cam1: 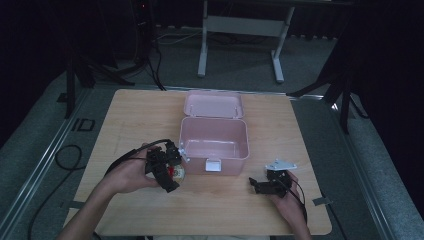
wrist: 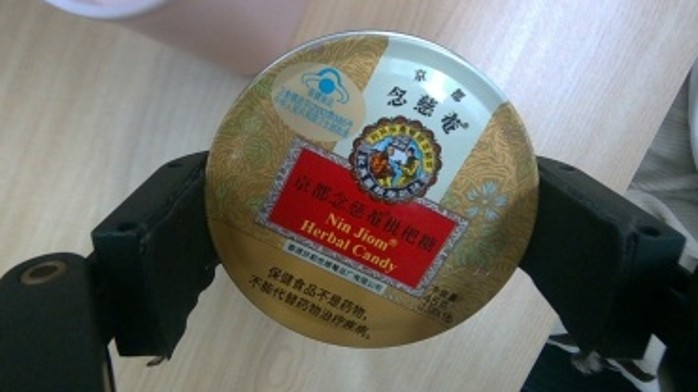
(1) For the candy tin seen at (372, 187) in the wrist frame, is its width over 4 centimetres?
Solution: Yes.
